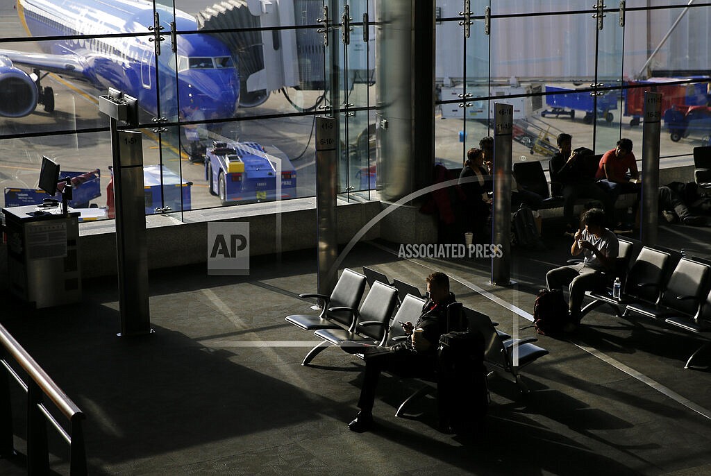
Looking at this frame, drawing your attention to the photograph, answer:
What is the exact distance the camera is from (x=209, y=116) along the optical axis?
1239 cm

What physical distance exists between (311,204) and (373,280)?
15.5 ft

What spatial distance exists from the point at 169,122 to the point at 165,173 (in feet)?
2.32

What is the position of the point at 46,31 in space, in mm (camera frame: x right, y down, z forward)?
(-3926, -2622, 11133)

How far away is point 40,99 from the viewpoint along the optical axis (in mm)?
11273

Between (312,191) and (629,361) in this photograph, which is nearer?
(629,361)

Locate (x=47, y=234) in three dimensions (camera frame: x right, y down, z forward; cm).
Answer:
(-357, -4, 1016)

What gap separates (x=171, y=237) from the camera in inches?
470

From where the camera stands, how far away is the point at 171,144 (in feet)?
39.7

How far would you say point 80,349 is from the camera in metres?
8.78

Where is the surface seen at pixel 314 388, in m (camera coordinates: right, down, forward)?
(-0.36, 1.32, 7.67)

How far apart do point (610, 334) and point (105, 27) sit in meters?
7.39

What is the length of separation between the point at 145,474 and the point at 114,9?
7.33m

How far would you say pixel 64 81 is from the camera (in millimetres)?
11461

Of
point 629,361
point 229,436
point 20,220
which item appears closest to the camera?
point 229,436

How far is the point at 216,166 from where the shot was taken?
41.6ft

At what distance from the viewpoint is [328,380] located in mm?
7855

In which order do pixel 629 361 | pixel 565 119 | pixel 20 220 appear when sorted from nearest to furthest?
1. pixel 629 361
2. pixel 20 220
3. pixel 565 119

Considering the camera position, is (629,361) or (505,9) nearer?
(629,361)

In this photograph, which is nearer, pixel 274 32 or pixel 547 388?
pixel 547 388

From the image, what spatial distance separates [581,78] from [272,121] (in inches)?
261

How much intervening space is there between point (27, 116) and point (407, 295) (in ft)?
20.1

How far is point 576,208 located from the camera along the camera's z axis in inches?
538
